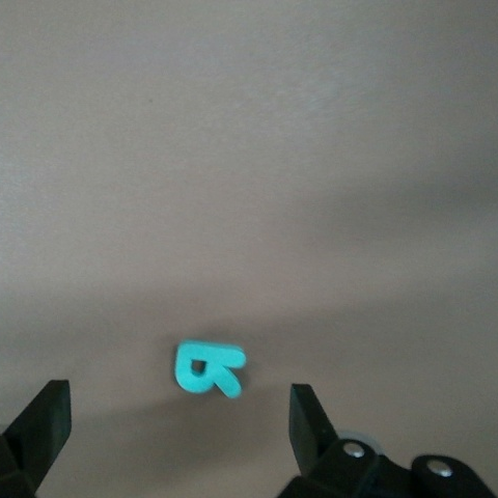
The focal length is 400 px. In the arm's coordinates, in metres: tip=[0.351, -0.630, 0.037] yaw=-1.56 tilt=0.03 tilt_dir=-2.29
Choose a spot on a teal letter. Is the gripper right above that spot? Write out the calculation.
Teal letter: at (208, 367)
Where the gripper would land: (183, 369)
Error right in the image: about 0.012 m
Error up in the image: about 0.001 m
Image right, in the arm's axes = (cos(yaw), sin(yaw)) = (cos(-1.56), sin(-1.56)) = (0.011, -1.000)
Image up, in the arm's axes = (-sin(yaw), cos(yaw)) = (1.000, 0.011)
Move = error right * image right + error up * image up = 0.012 * (0.011, -1.000) + 0.001 * (1.000, 0.011) = (0.001, -0.012) m
Target = tip + move = (0.351, -0.630) + (0.001, -0.012) = (0.352, -0.642) m
Distance to move = sqrt(0.001^2 + (-0.012)^2) = 0.012 m
Lined up (within 0.02 m)? 0.012 < 0.02, so yes
